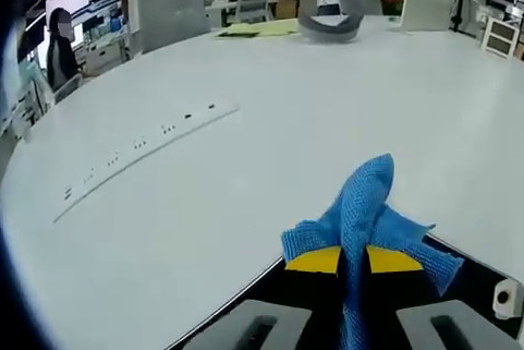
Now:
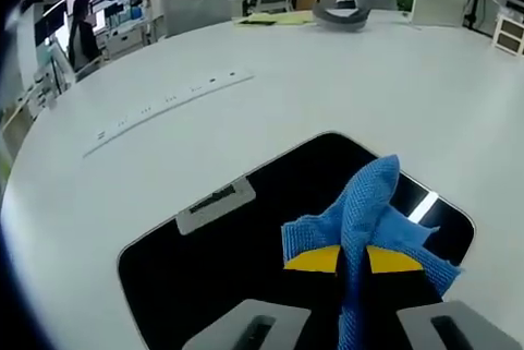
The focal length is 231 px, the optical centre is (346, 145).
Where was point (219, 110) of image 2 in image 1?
[201, 163]
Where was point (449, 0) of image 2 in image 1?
[437, 3]
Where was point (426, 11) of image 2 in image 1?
[415, 15]
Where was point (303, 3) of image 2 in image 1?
[283, 11]
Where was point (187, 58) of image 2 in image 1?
[162, 82]
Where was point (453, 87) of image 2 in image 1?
[466, 109]
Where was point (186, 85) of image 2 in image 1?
[160, 122]
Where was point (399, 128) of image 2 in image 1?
[426, 176]
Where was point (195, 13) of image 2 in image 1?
[173, 25]
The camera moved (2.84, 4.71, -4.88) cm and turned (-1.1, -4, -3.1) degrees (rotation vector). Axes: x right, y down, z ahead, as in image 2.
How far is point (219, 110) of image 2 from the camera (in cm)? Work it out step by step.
Same point in image 1: (201, 163)
Lens distortion: too large to triangulate
Depth by eye ≈ 24.0 cm
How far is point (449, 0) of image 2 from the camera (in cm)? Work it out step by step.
Same point in image 1: (437, 3)
Lens distortion: too large to triangulate
Depth by eye ≈ 97.6 cm
